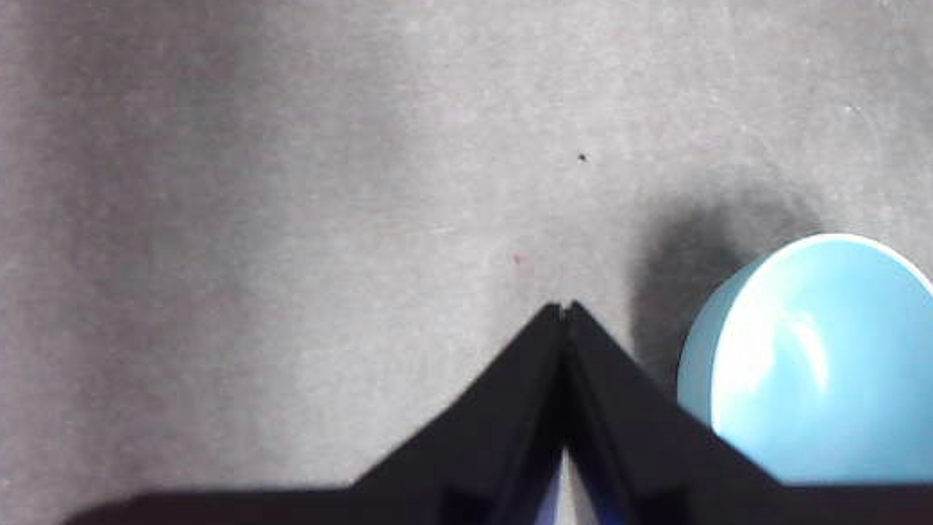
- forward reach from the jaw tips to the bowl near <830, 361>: 0.192 meters.
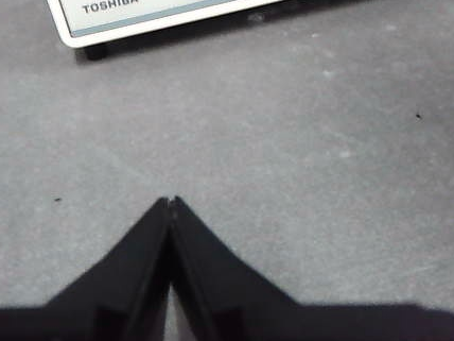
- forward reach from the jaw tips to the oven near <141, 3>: 0.272 meters.
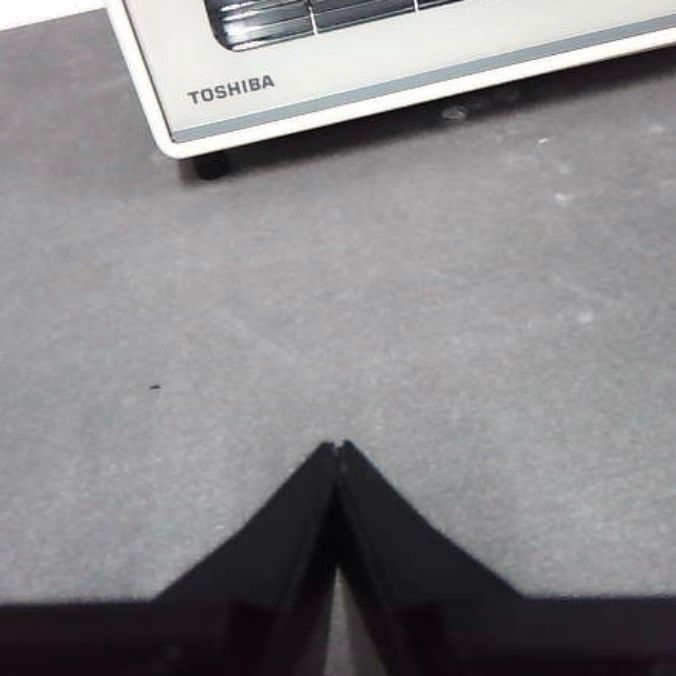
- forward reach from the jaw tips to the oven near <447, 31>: 0.269 meters.
